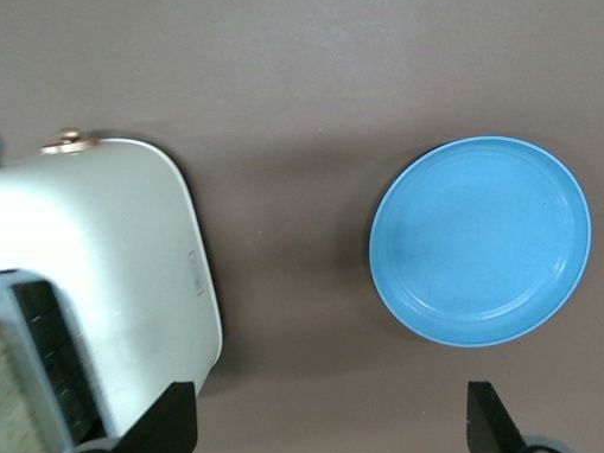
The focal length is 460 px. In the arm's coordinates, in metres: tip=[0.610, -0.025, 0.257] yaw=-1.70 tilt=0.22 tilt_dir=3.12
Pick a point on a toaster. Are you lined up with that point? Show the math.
Toaster: at (108, 272)
Going straight down, the gripper lands at: (342, 198)
Offset right in the picture ≈ -0.135 m
Offset up in the picture ≈ 0.001 m
Picture right, in the arm's axes = (cos(yaw), sin(yaw)) = (cos(-1.70), sin(-1.70)) = (-0.129, -0.992)
Picture up, in the arm's axes = (-sin(yaw), cos(yaw)) = (0.992, -0.129)
Move = offset right × picture right + offset up × picture up = -0.135 × (-0.129, -0.992) + 0.001 × (0.992, -0.129) = (0.018, 0.134) m
Goal = tip + move = (0.610, -0.025) + (0.018, 0.134) = (0.628, 0.109) m
Length of the move = √(0.018² + 0.134²) = 0.135 m
Lined up (within 0.02 m)? 0.135 ≥ 0.02, so no
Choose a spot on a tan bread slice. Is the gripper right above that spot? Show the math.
Tan bread slice: at (1, 420)
Going straight down, the gripper lands at: (342, 198)
Offset right in the picture ≈ -0.196 m
Offset up in the picture ≈ -0.078 m
Picture right, in the arm's axes = (cos(yaw), sin(yaw)) = (cos(-1.70), sin(-1.70)) = (-0.129, -0.992)
Picture up, in the arm's axes = (-sin(yaw), cos(yaw)) = (0.992, -0.129)
Move = offset right × picture right + offset up × picture up = -0.196 × (-0.129, -0.992) + (-0.078) × (0.992, -0.129) = (-0.052, 0.204) m
Goal = tip + move = (0.610, -0.025) + (-0.052, 0.204) = (0.558, 0.179) m
Length of the move = √((-0.052)² + 0.204²) = 0.211 m
Lined up (within 0.02 m)? 0.211 ≥ 0.02, so no
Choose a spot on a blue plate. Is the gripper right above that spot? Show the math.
Blue plate: at (481, 240)
Going straight down, the gripper lands at: (342, 198)
Offset right in the picture ≈ 0.126 m
Offset up in the picture ≈ -0.042 m
Picture right, in the arm's axes = (cos(yaw), sin(yaw)) = (cos(-1.70), sin(-1.70)) = (-0.129, -0.992)
Picture up, in the arm's axes = (-sin(yaw), cos(yaw)) = (0.992, -0.129)
Move = offset right × picture right + offset up × picture up = 0.126 × (-0.129, -0.992) + (-0.042) × (0.992, -0.129) = (-0.058, -0.120) m
Goal = tip + move = (0.610, -0.025) + (-0.058, -0.120) = (0.552, -0.145) m
Length of the move = √((-0.058)² + (-0.120)²) = 0.133 m
Lined up (within 0.02 m)? 0.133 ≥ 0.02, so no
